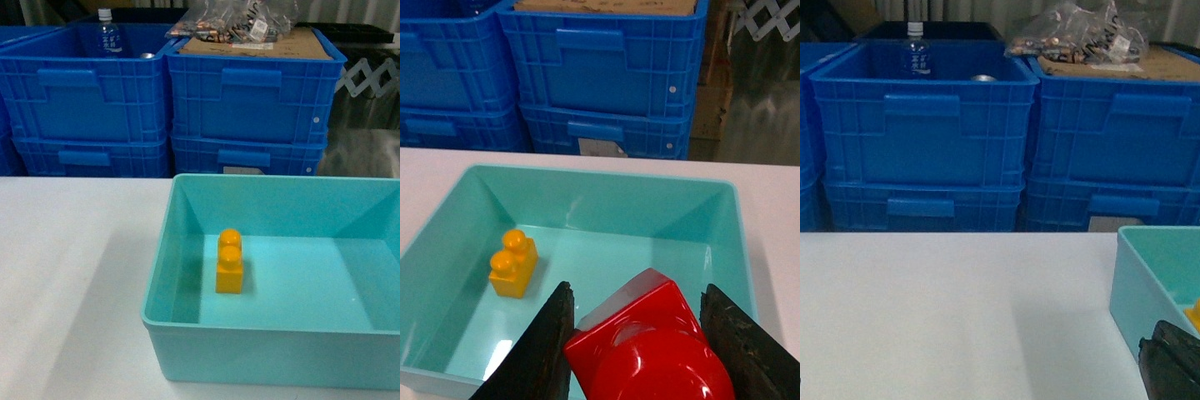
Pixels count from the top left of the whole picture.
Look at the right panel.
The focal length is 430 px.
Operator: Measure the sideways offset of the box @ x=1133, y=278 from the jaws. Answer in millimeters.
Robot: right: 183mm
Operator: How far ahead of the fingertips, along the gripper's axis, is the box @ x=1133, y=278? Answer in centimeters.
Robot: roughly 25.9cm
